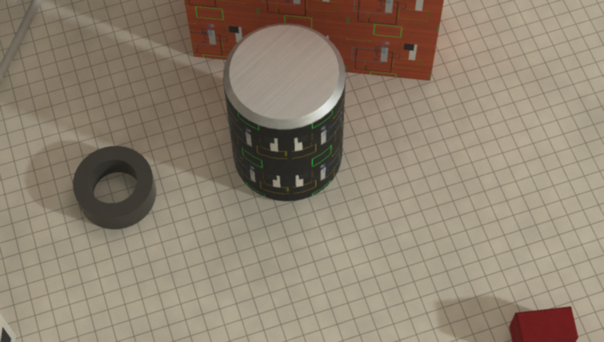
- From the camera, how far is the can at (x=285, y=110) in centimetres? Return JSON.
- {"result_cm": 69.7}
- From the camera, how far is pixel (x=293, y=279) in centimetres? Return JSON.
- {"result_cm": 76.8}
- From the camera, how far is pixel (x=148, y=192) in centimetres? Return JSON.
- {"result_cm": 77.6}
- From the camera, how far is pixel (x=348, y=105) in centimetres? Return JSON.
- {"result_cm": 82.5}
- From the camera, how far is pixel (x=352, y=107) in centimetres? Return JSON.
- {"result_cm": 82.4}
